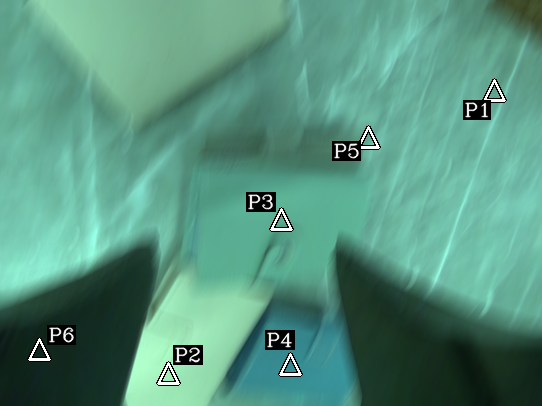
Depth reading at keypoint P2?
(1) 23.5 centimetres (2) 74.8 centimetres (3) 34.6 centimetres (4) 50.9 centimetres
1

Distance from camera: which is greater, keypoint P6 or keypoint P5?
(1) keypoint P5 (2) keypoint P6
1

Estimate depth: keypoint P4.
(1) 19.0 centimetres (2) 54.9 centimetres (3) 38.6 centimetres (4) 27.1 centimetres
4

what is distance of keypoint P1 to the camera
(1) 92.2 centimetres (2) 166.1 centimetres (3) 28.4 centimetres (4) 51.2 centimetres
3

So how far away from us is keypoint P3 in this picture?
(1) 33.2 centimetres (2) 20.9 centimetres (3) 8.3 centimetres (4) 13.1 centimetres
2

